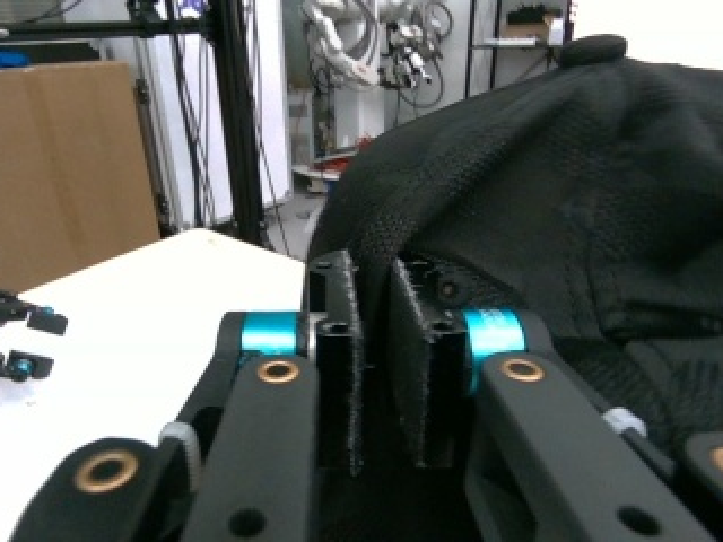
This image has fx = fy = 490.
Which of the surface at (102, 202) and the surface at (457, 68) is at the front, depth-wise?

surface at (102, 202)

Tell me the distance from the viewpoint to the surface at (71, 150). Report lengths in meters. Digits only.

1.86

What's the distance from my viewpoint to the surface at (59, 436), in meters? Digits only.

0.43

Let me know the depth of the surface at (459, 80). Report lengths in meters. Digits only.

3.41

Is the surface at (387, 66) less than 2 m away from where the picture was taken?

nope

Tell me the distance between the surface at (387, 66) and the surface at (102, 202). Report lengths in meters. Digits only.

2.03

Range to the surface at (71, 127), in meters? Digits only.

1.83

